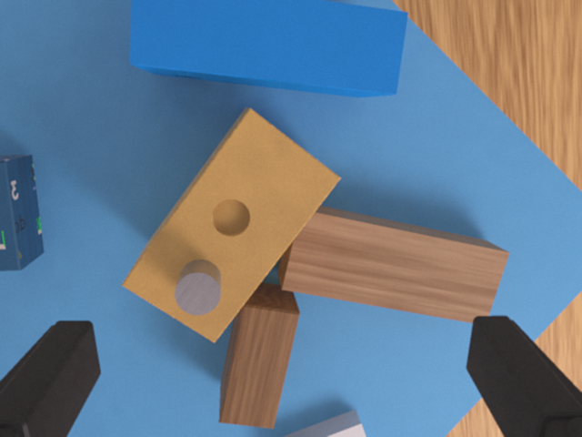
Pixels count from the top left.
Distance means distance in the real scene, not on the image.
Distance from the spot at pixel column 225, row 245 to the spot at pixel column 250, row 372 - 3.1 in
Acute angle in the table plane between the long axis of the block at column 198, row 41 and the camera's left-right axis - 6 deg
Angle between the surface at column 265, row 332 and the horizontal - 0 deg
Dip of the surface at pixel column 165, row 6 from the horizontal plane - 0 deg
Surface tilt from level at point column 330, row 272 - 0 deg
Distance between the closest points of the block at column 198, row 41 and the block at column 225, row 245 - 0.4 in
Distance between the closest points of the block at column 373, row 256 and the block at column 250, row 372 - 0.2 in
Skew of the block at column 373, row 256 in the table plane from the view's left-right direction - 13 deg
